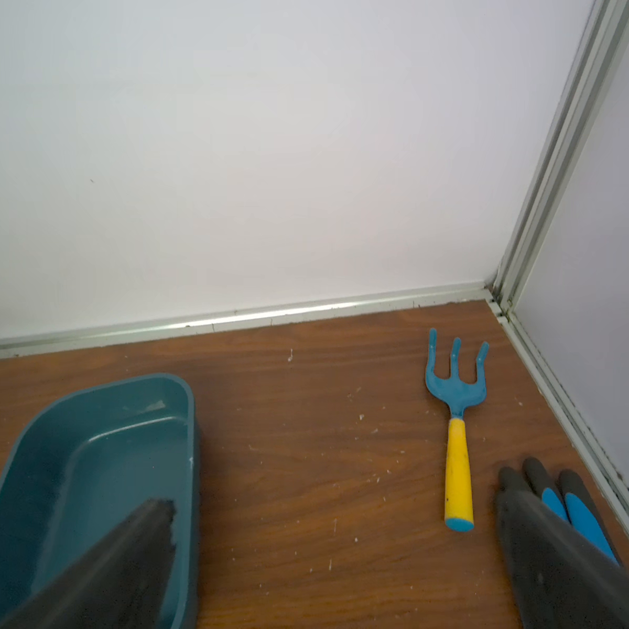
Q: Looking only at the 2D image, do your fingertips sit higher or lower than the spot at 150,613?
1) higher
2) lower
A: 1) higher
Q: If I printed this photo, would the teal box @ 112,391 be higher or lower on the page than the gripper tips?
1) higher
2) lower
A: 1) higher
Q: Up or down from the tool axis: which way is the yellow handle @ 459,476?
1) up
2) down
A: 2) down
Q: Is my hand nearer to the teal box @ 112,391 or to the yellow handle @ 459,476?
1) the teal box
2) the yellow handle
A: 2) the yellow handle
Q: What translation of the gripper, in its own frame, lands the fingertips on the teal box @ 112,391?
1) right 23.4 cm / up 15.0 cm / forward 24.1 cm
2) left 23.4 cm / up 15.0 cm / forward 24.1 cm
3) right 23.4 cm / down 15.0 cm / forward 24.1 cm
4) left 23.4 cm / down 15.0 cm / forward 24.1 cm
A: 4) left 23.4 cm / down 15.0 cm / forward 24.1 cm
